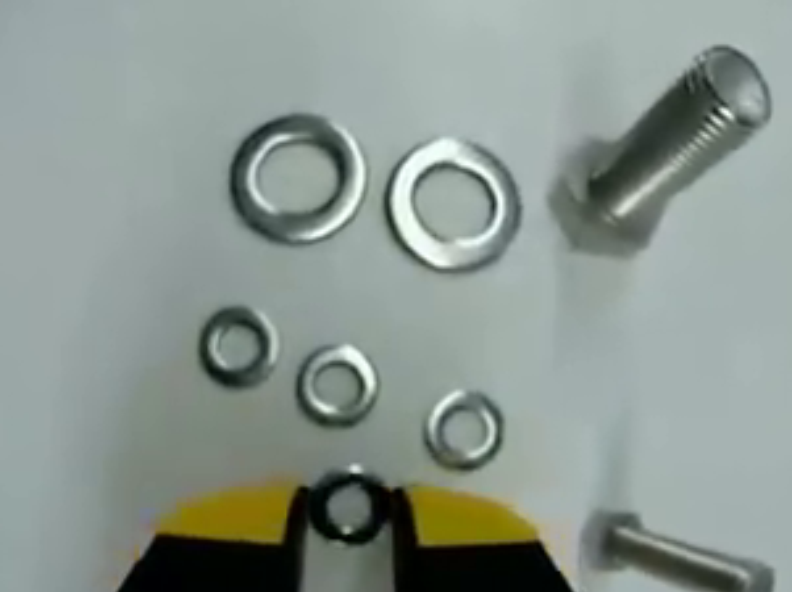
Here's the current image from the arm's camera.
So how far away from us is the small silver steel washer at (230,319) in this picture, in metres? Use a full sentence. From where the picture was taken, the small silver steel washer at (230,319) is about 0.133 metres away.
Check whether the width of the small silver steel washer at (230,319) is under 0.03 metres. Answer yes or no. Yes
